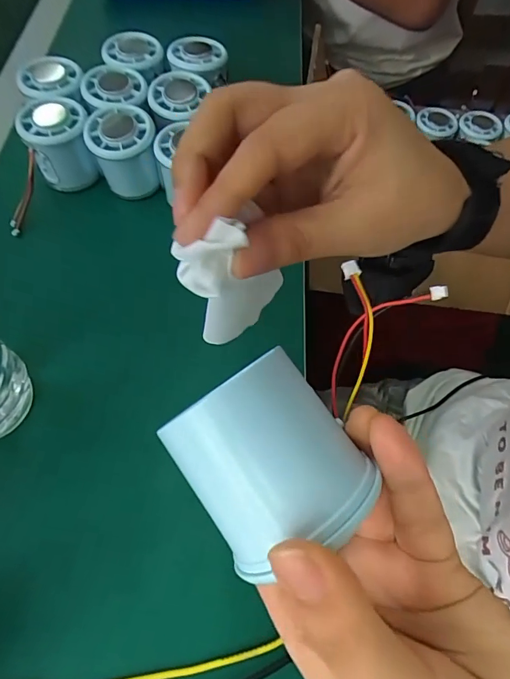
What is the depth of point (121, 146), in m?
0.35
